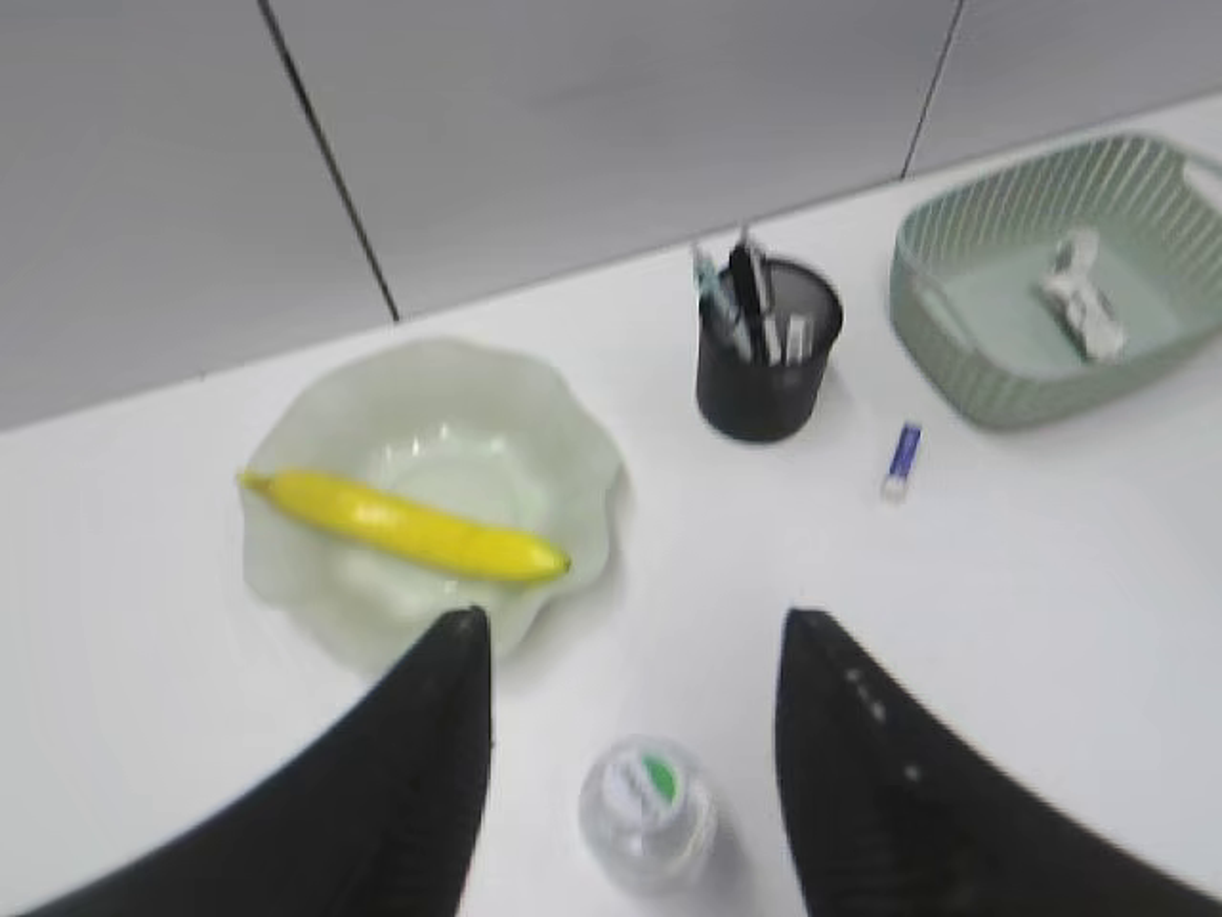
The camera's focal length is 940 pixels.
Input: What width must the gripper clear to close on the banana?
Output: Approximately 3.2 cm
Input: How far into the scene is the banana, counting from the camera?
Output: Approximately 54.2 cm
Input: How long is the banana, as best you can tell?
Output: Approximately 18.3 cm
